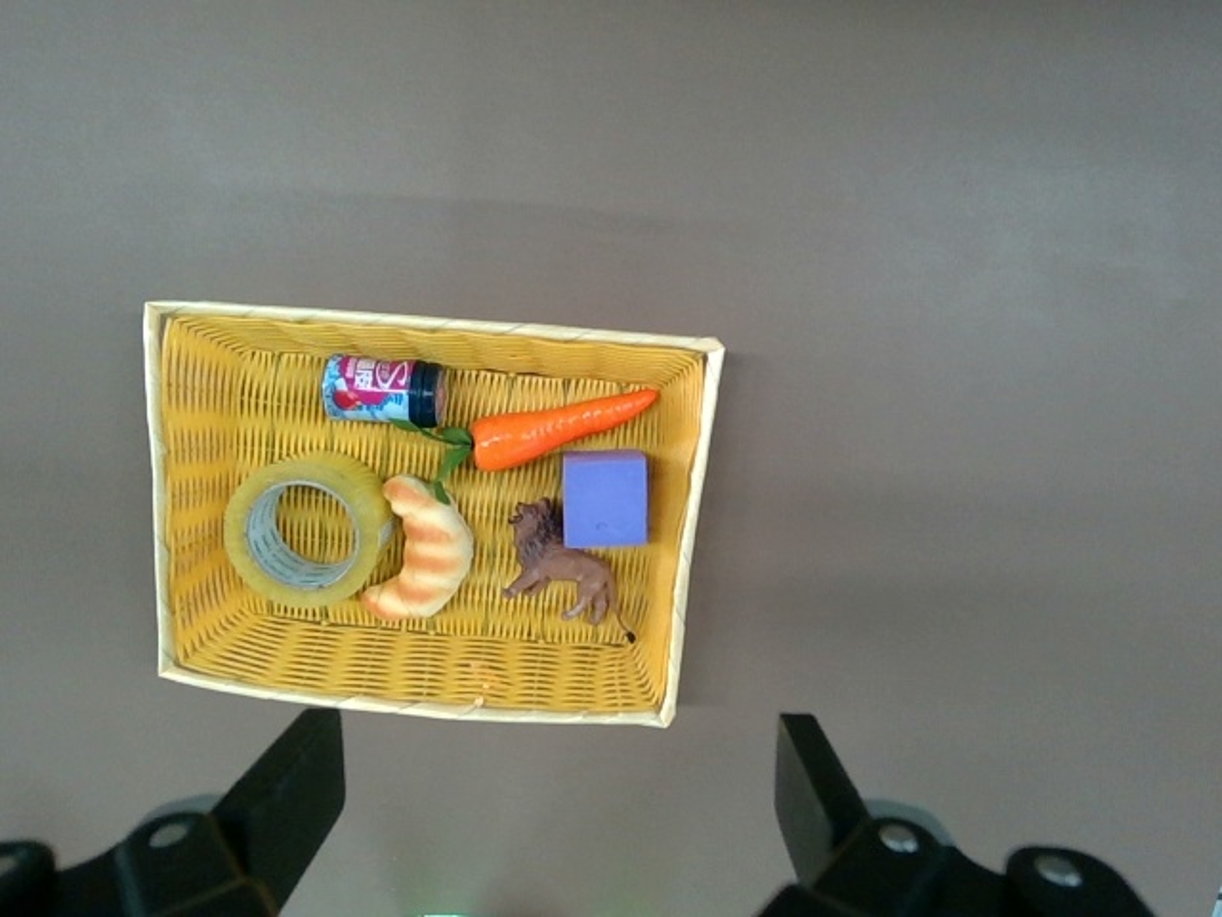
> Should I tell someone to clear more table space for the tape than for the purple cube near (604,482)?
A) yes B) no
A
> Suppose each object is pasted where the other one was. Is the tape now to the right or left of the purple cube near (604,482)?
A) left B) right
B
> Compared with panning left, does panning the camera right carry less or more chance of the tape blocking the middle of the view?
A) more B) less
B
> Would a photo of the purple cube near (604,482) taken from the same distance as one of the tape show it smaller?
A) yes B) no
A
